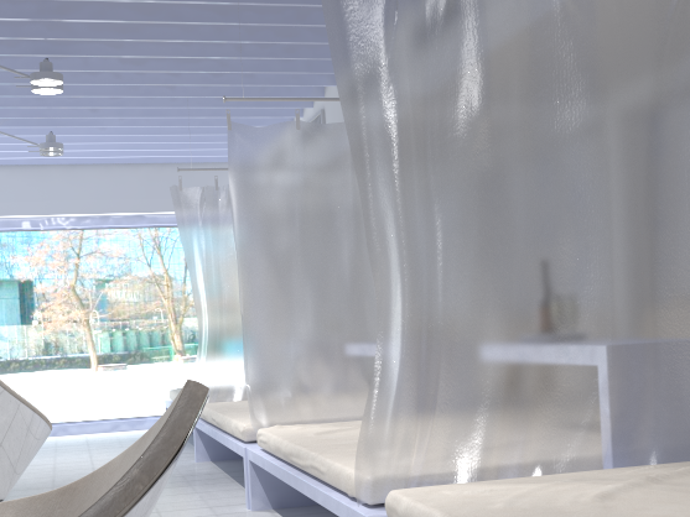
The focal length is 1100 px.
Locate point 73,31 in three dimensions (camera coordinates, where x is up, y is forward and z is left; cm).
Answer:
(120, 594, 143)

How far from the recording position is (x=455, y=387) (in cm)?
319

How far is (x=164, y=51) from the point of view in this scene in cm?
641

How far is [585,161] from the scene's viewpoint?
3302mm

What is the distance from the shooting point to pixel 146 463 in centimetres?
198

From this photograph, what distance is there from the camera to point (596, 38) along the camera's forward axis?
333 cm

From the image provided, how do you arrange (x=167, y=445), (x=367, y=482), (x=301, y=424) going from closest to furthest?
(x=167, y=445) < (x=367, y=482) < (x=301, y=424)

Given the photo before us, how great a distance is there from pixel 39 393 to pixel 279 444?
300 inches

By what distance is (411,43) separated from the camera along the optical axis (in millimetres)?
3229

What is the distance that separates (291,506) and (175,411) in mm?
3199

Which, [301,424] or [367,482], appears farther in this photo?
[301,424]

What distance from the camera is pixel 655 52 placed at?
3451mm

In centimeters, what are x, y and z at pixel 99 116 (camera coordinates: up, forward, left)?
(101, 802, 176)

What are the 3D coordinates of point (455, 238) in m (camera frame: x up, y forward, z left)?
(0.06, 3.21, -0.32)

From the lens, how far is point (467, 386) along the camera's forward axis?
319cm

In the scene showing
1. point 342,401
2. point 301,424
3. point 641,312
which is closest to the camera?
point 641,312

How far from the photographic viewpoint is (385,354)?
319 centimetres

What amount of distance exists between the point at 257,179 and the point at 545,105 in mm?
2234

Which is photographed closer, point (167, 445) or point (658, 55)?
point (167, 445)

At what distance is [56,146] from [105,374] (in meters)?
4.30

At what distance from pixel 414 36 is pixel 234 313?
14.7ft

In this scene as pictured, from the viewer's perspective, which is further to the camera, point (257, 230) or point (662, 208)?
point (257, 230)

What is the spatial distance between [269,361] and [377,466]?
221 centimetres
